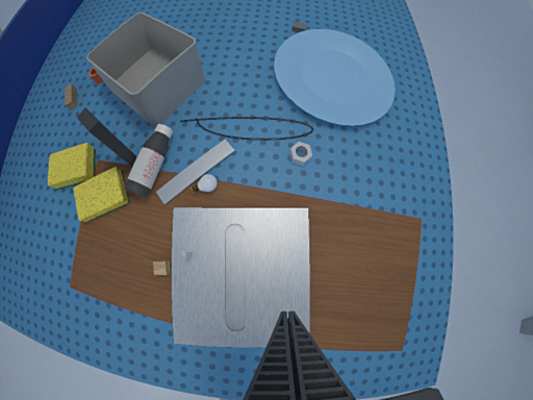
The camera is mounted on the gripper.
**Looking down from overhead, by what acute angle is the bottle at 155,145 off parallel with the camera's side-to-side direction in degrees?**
71 deg.

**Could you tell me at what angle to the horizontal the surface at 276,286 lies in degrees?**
0 deg.

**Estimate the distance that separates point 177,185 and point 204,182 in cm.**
5.2 cm.

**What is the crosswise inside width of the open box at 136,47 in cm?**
13.2 cm.

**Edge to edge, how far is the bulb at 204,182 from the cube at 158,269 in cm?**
11.3 cm.

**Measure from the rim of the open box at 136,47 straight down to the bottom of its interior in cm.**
10.5 cm.

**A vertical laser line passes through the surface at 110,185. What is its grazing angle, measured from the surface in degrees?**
90 deg.

